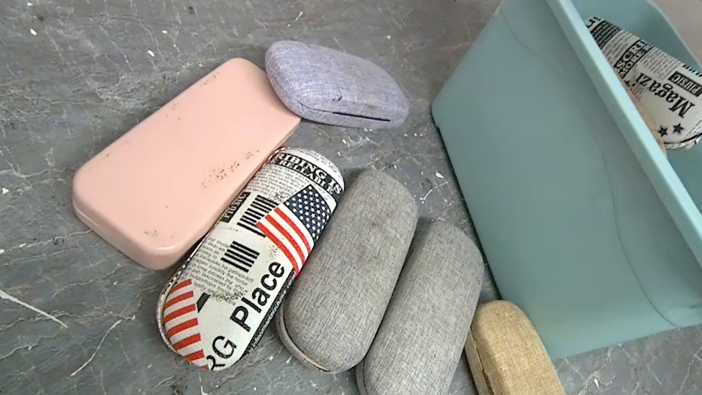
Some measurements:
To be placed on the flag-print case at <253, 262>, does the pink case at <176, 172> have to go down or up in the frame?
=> Down.
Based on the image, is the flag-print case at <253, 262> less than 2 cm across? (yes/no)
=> No.
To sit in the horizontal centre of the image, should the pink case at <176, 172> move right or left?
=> Right.
